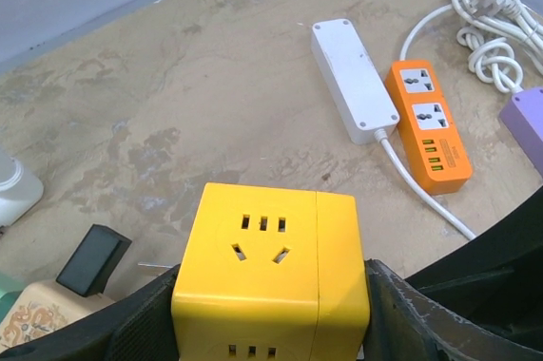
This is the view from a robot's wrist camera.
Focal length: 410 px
Input: Based on the photo, which is closer to the gripper's fingertips: the yellow cube socket or the orange power strip at <428, 125>?
Output: the yellow cube socket
Input: To line up with the white power strip at <354, 78>, should the gripper head left or head right?
Output: right
Input: Toward the yellow cube socket in the image: is the white power strip at <354, 78> moved up or down?
Output: down
Input: i need to know: does the yellow cube socket go farther from the camera or closer to the camera when it's moved to the white power strip at <354, 78>?
Output: farther
